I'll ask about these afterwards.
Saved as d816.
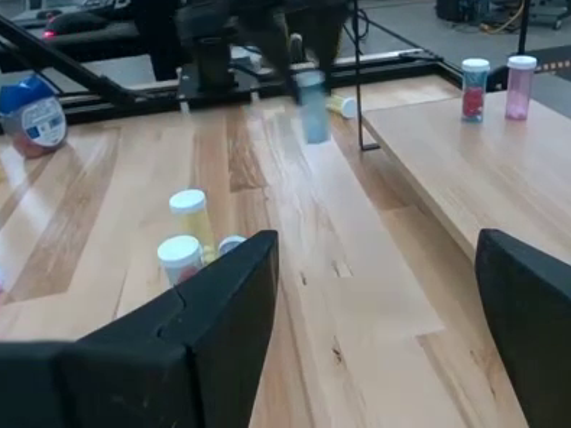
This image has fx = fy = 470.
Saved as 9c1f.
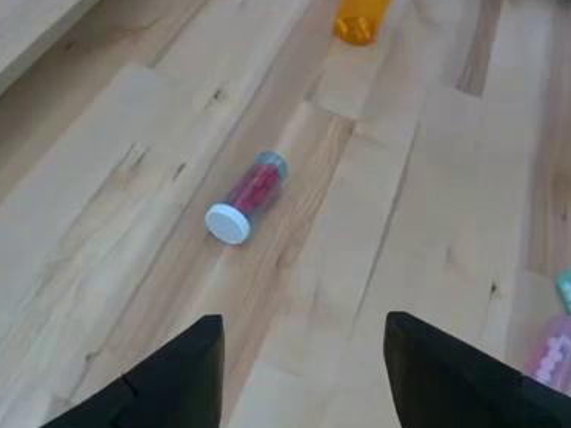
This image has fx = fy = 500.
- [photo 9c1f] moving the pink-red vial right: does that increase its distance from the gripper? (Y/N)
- N
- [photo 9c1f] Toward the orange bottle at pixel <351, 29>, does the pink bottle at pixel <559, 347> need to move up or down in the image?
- up
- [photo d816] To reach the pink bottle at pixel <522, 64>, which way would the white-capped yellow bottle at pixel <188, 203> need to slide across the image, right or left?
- right
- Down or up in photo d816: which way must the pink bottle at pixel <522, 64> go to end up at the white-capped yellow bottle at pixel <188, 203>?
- down
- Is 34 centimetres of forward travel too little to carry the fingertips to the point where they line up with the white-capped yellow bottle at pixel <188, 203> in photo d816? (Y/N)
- N
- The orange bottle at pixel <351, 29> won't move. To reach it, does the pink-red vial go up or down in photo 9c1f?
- up
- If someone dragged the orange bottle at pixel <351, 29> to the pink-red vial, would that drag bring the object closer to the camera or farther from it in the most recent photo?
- closer
